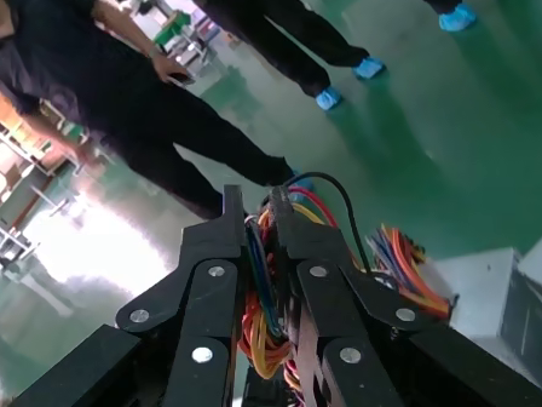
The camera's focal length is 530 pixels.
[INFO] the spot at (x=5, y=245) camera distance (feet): 25
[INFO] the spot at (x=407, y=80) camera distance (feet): 10
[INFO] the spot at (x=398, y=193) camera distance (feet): 8
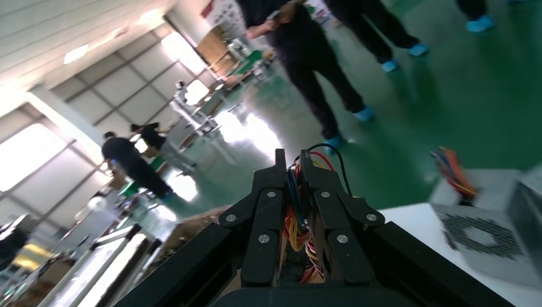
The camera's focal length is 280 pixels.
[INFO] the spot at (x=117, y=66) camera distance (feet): 26
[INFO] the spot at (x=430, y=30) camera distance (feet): 10
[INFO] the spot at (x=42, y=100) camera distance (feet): 20
